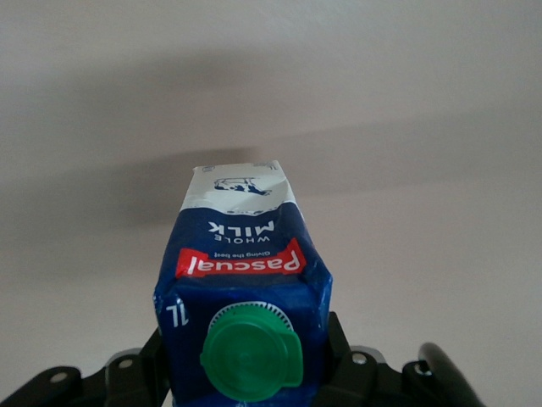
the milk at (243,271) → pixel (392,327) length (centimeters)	47.9
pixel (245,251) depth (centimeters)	13.4
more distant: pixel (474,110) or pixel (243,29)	pixel (474,110)
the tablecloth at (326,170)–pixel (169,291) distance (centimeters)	Tablecloth not found.
